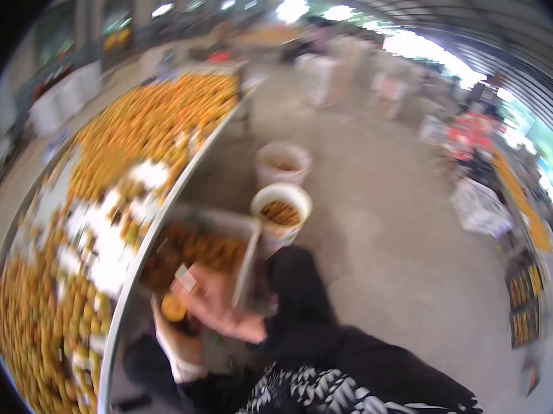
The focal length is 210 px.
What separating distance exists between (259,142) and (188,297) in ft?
4.52

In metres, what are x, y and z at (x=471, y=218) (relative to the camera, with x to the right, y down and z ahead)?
(1.424, 0.057, 1.078)

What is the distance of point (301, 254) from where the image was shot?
1.660ft

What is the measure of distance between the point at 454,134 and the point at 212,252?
2.11 m

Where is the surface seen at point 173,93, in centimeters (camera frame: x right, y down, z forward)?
(-63.8, -69.7, 105.7)

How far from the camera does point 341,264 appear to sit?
0.95 metres

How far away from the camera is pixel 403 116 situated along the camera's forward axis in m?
2.08

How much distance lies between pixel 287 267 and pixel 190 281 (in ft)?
0.90

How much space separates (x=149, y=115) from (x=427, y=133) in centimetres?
247.3

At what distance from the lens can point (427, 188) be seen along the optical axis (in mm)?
1419

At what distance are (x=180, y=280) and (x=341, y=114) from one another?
217.1 cm

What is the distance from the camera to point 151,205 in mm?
608

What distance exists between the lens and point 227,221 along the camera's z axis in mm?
798

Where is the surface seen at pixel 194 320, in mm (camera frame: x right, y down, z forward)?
(-141, 187, 303)

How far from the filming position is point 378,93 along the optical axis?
215.1cm

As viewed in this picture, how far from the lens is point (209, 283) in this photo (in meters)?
0.29

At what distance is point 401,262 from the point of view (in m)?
0.99

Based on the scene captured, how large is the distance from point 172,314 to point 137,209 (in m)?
0.45
